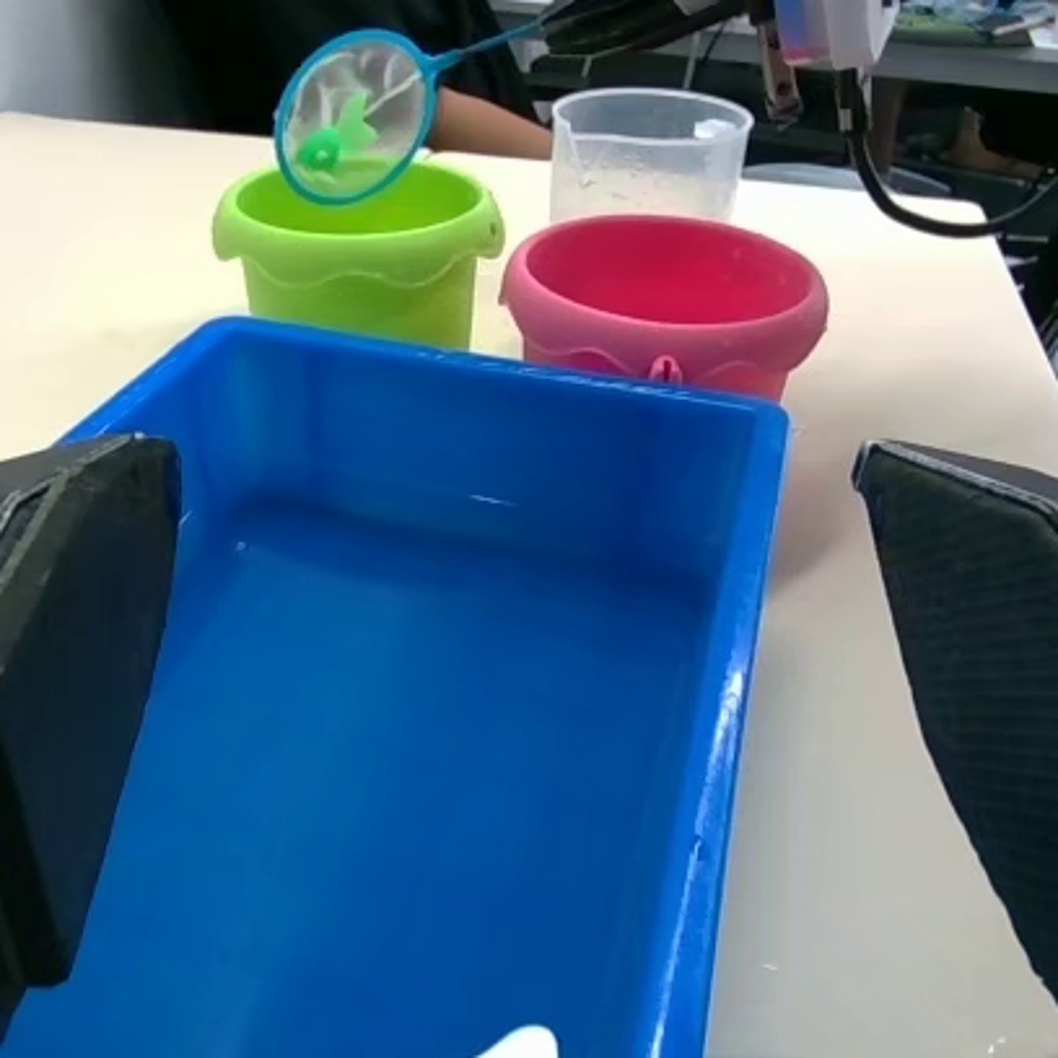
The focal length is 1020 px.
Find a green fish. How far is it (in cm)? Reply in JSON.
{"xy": [338, 141], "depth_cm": 39.1}
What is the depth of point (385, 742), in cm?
27.7
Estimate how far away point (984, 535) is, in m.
0.078
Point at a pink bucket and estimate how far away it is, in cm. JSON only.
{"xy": [626, 276], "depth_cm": 39.0}
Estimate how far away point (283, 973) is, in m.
0.223
